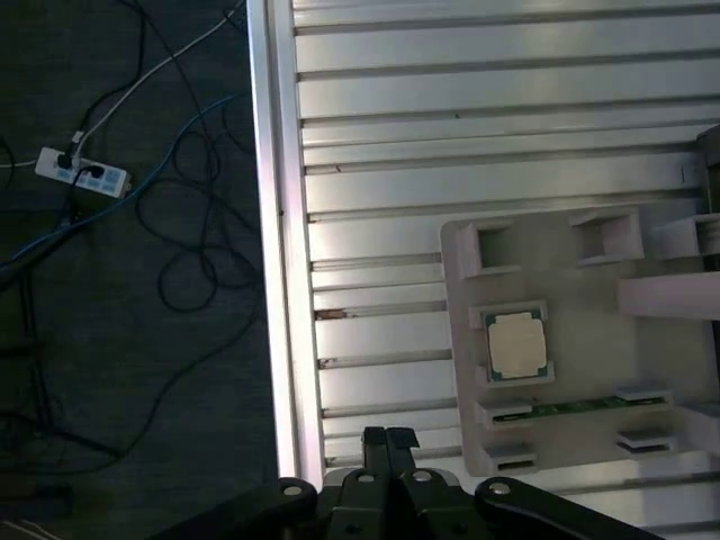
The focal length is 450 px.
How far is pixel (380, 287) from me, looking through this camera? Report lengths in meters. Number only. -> 0.365
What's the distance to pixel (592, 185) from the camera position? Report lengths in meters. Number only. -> 0.372
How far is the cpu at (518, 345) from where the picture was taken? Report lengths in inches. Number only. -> 13.5
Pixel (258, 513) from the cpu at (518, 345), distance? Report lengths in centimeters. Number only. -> 28.4
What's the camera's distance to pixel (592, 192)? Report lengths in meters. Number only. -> 0.372
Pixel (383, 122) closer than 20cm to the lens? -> no
